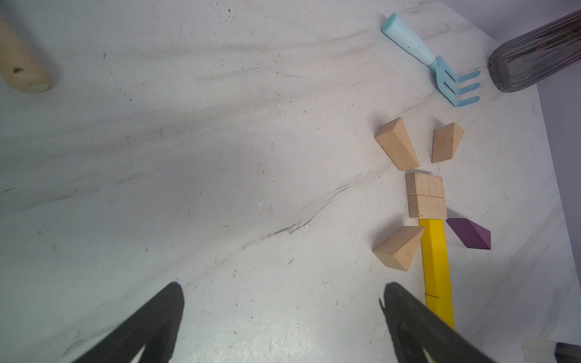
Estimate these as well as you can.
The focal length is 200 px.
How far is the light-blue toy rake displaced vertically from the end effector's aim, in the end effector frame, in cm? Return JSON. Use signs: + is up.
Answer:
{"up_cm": 13.8}
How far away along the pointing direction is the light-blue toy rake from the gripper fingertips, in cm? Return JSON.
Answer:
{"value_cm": 31.2}
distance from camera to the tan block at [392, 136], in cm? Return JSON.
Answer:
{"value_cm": 26.0}
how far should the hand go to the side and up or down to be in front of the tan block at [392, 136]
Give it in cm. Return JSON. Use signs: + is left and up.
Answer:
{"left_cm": -13.6, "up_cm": 1.5}
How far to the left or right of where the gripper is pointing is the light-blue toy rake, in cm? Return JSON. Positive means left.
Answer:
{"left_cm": -16.9}
